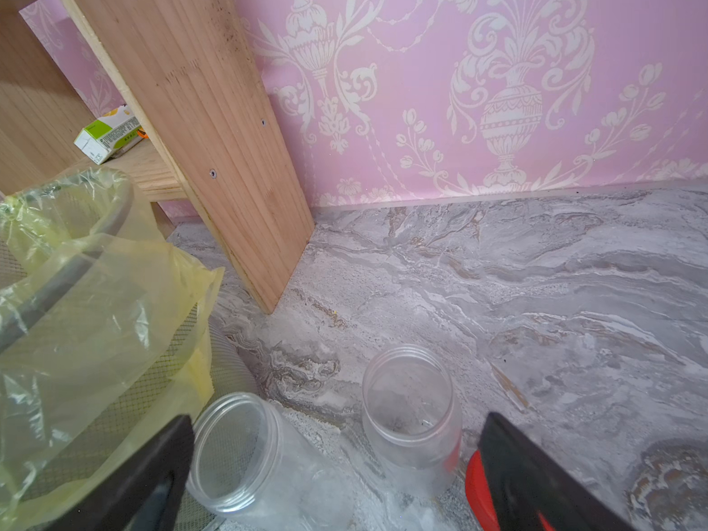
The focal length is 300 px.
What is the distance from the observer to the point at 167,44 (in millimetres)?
276

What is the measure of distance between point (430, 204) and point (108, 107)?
69.7 centimetres

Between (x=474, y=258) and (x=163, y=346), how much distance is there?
398 millimetres

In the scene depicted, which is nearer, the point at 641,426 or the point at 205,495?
the point at 205,495

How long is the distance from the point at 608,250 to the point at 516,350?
18.9 cm

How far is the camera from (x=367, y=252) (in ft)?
1.657

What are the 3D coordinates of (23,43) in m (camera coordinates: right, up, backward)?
(-0.529, 0.330, -0.437)

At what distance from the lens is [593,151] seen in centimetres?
48.1

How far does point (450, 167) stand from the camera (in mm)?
540

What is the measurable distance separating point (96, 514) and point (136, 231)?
0.164 m

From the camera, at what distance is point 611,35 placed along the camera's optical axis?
15.15 inches

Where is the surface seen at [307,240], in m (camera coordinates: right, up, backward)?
(-0.088, 0.043, -0.558)

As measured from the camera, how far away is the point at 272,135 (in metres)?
0.445

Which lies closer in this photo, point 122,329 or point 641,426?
point 122,329

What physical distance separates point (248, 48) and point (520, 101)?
387 mm

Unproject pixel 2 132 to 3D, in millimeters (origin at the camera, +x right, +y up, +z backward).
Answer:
(-541, 191, -420)

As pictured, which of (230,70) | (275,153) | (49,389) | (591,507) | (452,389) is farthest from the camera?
(275,153)

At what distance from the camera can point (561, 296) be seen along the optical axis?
0.380 metres

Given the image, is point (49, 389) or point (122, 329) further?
point (122, 329)

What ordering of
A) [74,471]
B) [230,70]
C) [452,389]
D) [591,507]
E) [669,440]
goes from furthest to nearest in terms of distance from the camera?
[230,70] > [669,440] > [452,389] > [74,471] > [591,507]

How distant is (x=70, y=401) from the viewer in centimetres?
12.7

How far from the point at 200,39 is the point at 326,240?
32.3 cm

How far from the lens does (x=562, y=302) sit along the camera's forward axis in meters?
0.375
